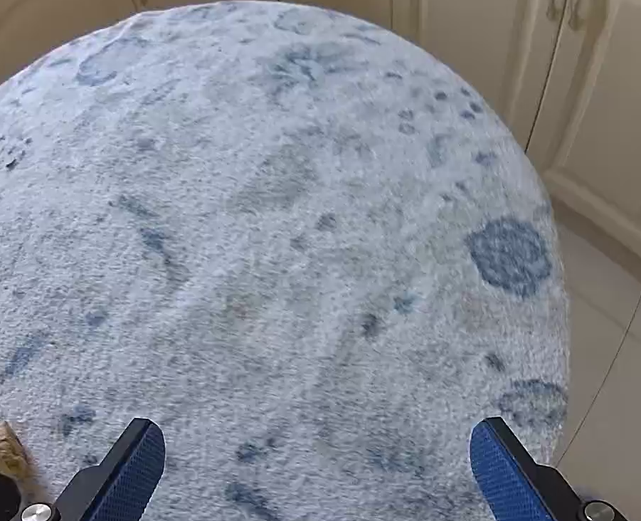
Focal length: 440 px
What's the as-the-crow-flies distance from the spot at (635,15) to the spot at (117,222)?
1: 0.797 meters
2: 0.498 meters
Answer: 1
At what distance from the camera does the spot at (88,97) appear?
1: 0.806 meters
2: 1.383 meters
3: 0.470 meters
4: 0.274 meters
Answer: 4
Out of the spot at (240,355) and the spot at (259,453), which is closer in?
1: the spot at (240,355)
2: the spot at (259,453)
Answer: 2
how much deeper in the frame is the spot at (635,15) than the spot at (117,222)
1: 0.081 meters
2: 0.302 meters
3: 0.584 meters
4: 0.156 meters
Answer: 2
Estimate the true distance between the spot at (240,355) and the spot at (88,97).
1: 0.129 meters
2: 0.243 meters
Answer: 2
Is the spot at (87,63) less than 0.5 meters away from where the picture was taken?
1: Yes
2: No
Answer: 1
